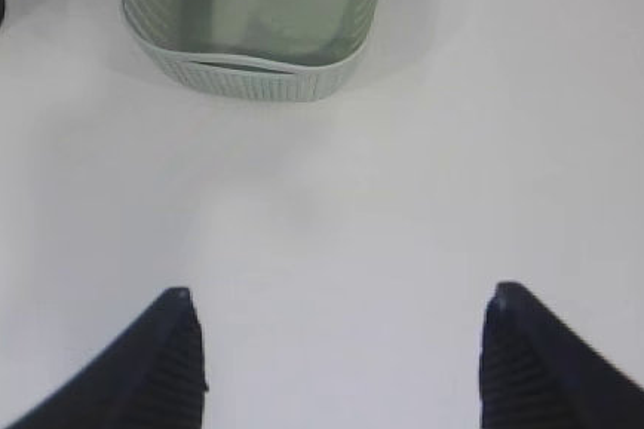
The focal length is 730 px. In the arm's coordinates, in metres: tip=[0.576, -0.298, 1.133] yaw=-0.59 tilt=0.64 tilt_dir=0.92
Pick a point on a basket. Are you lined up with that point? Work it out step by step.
Basket: at (245, 21)
Where the gripper would land if lowered vertically: (301, 308)
Error right in the image ≈ -0.040 m
Error up in the image ≈ 0.200 m
Image right, in the arm's axes = (cos(yaw), sin(yaw)) = (cos(-0.59), sin(-0.59)) = (0.831, -0.556)
Image up, in the arm's axes = (-sin(yaw), cos(yaw)) = (0.556, 0.831)
Move = error right × image right + error up × image up = -0.040 × (0.831, -0.556) + 0.200 × (0.556, 0.831) = (0.078, 0.188) m
New position = tip + move = (0.576, -0.298) + (0.078, 0.188) = (0.654, -0.110) m
Length of the move = √(0.078² + 0.188²) = 0.204 m
Lined up (within 0.02 m)? 0.204 ≥ 0.02, so no
